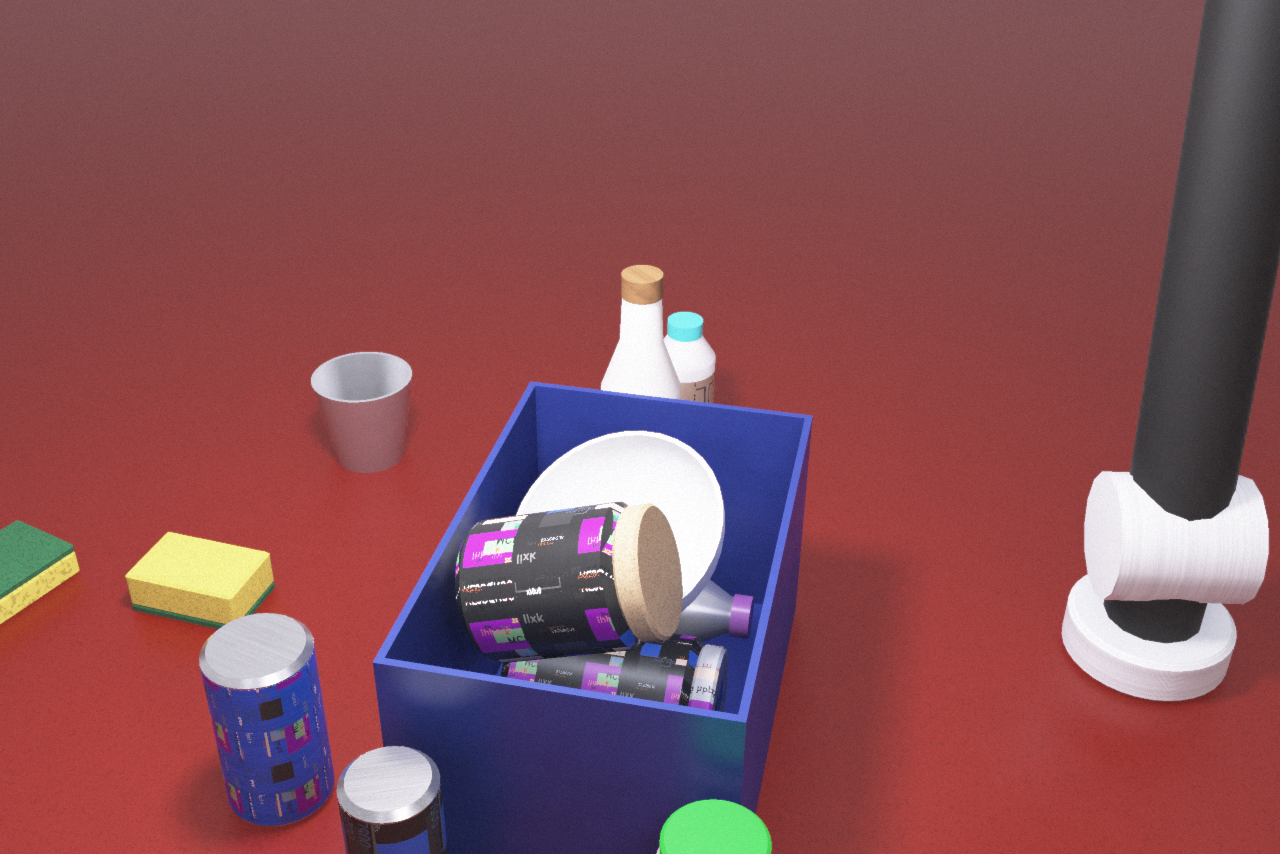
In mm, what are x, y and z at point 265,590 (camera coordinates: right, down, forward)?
(-281, 123, 1047)

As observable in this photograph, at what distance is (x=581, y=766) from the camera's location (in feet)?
2.453

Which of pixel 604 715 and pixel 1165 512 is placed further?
pixel 1165 512

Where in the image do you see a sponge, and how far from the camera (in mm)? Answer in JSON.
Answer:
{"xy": [200, 581], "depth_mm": 1010}

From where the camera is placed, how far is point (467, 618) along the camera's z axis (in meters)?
0.792

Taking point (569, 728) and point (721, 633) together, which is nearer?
point (569, 728)

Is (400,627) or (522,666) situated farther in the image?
(522,666)

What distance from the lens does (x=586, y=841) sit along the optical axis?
2.554 ft

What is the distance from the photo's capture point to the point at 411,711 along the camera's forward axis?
754 millimetres

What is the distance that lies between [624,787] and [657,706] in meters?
0.064

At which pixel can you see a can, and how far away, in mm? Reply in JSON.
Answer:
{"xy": [268, 718], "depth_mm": 811}

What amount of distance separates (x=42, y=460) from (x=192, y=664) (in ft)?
1.062

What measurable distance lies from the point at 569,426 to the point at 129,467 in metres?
0.436

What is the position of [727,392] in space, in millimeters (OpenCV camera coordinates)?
(82, -32, 1306)

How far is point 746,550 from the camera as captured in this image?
3.343 ft

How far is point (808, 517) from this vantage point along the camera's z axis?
3.742 ft

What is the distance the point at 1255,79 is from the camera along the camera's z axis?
2.657ft

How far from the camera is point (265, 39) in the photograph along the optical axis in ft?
7.236

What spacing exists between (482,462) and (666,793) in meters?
0.511
